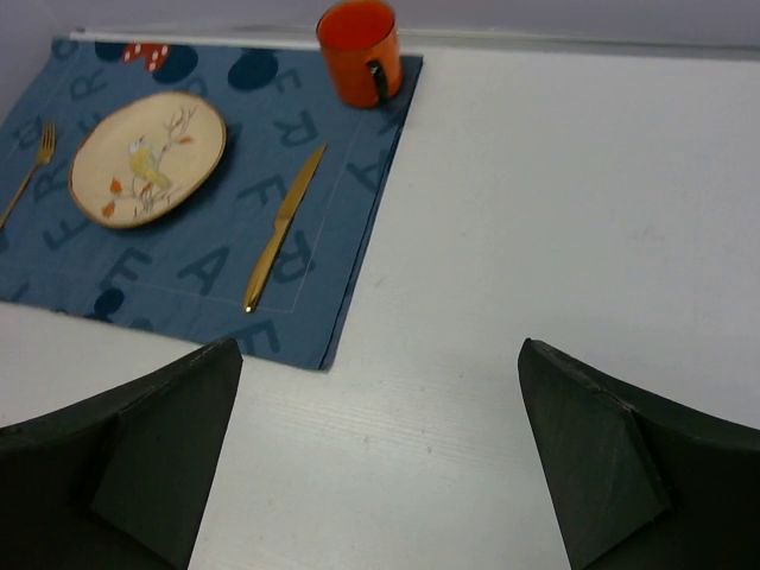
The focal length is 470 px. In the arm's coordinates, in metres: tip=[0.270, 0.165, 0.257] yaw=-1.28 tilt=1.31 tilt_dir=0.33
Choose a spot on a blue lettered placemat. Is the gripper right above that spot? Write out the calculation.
Blue lettered placemat: pixel (170, 278)
Where the gripper would land: (432, 447)
Offset right in the picture ≈ -0.268 m
Offset up in the picture ≈ 0.176 m
Picture right, in the arm's axes = (cos(yaw), sin(yaw)) = (cos(-1.28), sin(-1.28)) = (0.287, -0.958)
Picture up, in the arm's axes = (-sin(yaw), cos(yaw)) = (0.958, 0.287)
Move = offset right × picture right + offset up × picture up = -0.268 × (0.287, -0.958) + 0.176 × (0.958, 0.287) = (0.092, 0.307) m
Target = tip + move = (0.270, 0.165) + (0.092, 0.307) = (0.362, 0.472) m
Length of the move = √(0.092² + 0.307²) = 0.320 m
Lined up (within 0.02 m)? 0.320 ≥ 0.02, so no
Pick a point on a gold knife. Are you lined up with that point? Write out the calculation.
Gold knife: pixel (286, 214)
Where the gripper would land: (432, 447)
Offset right in the picture ≈ -0.143 m
Offset up in the picture ≈ 0.243 m
Picture right, in the arm's axes = (cos(yaw), sin(yaw)) = (cos(-1.28), sin(-1.28)) = (0.287, -0.958)
Picture up, in the arm's axes = (-sin(yaw), cos(yaw)) = (0.958, 0.287)
Move = offset right × picture right + offset up × picture up = -0.143 × (0.287, -0.958) + 0.243 × (0.958, 0.287) = (0.192, 0.207) m
Target = tip + move = (0.270, 0.165) + (0.192, 0.207) = (0.462, 0.372) m
Length of the move = √(0.192² + 0.207²) = 0.282 m
Lined up (within 0.02 m)? 0.282 ≥ 0.02, so no
